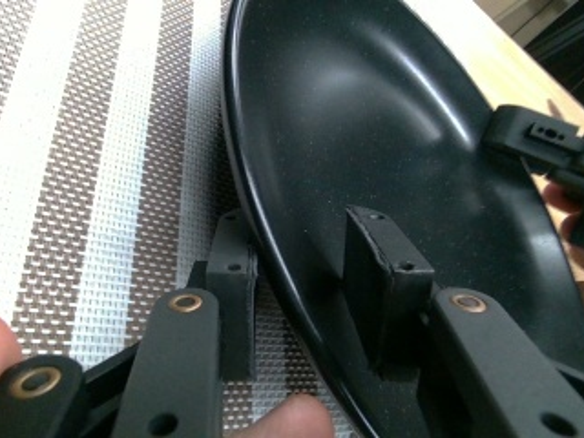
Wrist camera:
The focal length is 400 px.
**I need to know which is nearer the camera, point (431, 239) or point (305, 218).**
Point (305, 218).

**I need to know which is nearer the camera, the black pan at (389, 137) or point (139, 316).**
Point (139, 316).

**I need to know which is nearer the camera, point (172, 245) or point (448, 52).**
Point (172, 245).

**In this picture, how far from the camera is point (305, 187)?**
12.9 cm.

